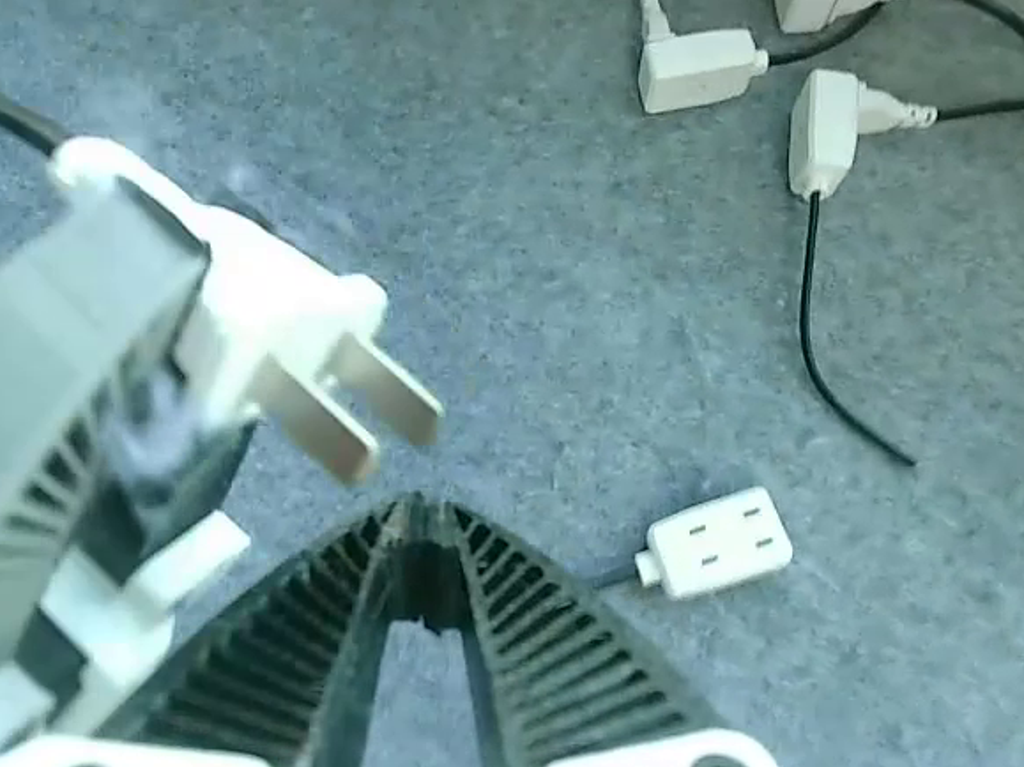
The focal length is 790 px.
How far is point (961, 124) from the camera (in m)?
0.373
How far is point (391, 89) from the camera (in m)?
0.396
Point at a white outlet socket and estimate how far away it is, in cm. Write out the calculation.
Location: (715, 543)
Edges: (638, 572), (781, 522)
Size in the image = √((781 − 638)² + (572 − 522)²) = 151 px
Actual size ≈ 5.8 cm
Depth = focal length × actual size / size in the image = 790 × 5.8 / 151 = 30.3 cm
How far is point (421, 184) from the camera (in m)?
0.380
